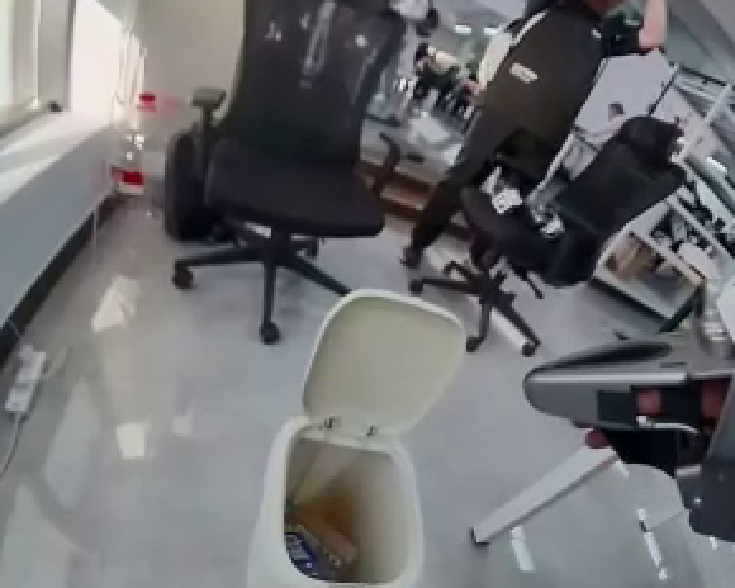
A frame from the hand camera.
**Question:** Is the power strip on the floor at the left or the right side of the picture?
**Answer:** On the left side

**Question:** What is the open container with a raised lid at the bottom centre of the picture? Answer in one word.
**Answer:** Bin

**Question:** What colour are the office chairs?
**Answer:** Black

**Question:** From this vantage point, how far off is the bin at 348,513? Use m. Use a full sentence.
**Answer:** By my estimate, the bin at 348,513 is 0.619 meters from the camera.

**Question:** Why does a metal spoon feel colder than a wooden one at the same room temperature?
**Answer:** Metal conducts heat away from your hand faster than wood does.

